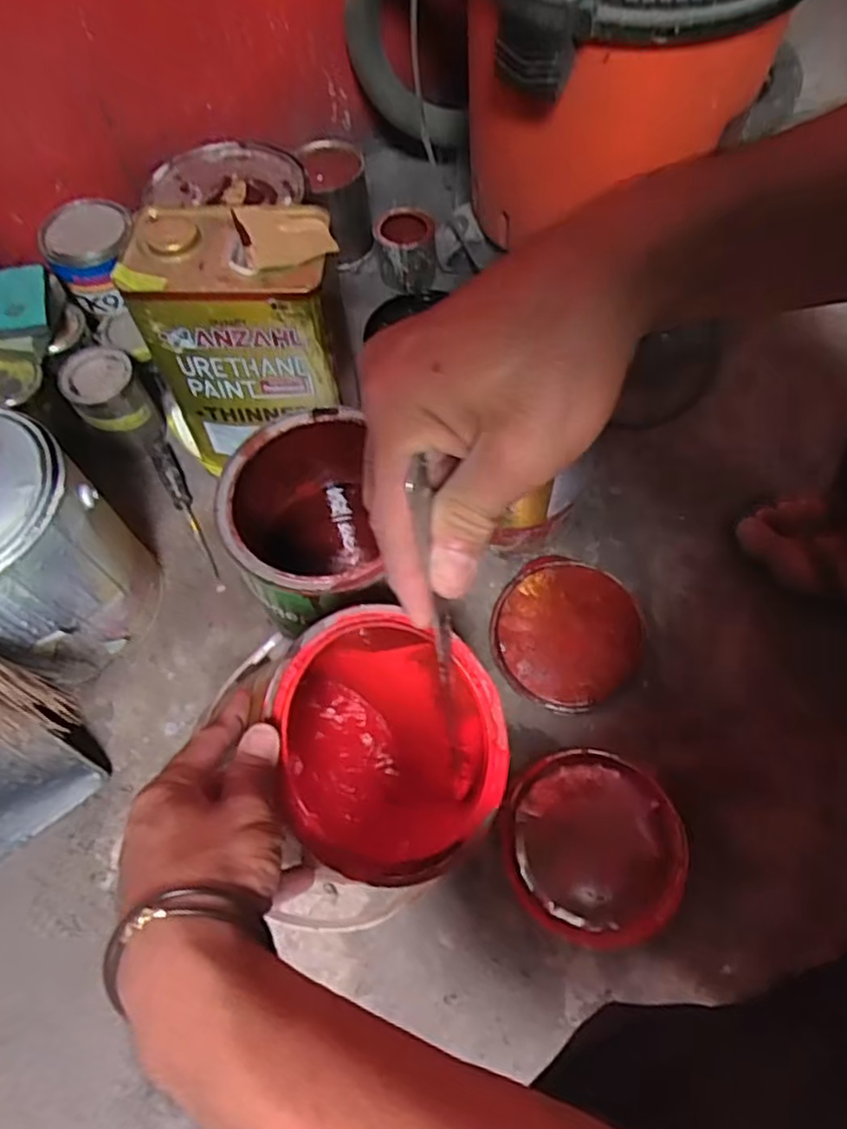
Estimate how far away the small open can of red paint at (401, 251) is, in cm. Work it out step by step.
Edge pixels: (405, 207), (405, 293)
Physical size parallel to the image plane ≈ 10.7 cm
Apparent size = 293 − 207 = 86 px
Focal length ≈ 690 px
Depth = focal length × physical size / apparent size = 690 × 10.7 / 86 = 85.8 cm
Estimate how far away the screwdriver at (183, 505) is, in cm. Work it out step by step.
Edge pixels: (154, 442), (220, 581)
Physical size parallel to the image plane ≈ 16.4 cm
Apparent size = √((220 − 154)² + (581 − 442)²) = 154 px
Depth = focal length × physical size / apparent size = 690 × 16.4 / 154 = 73.5 cm
